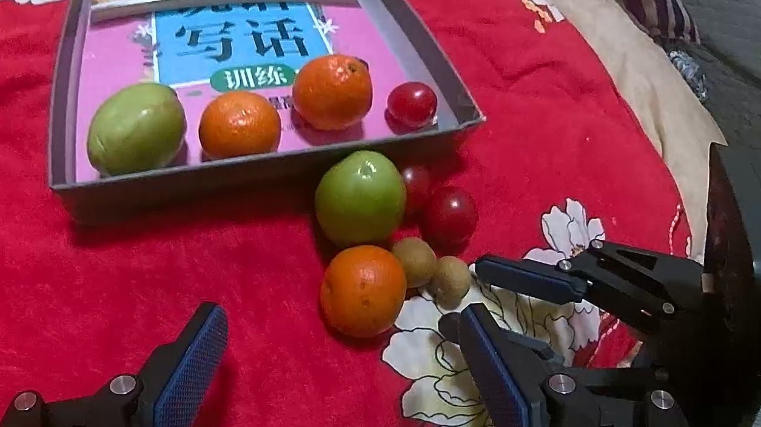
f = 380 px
- To pick up the green fruit at [359, 200], how wide is it across?
- 1.6 in
- What's the camera's distance to the green fruit at [359, 200]?
- 6.2 in
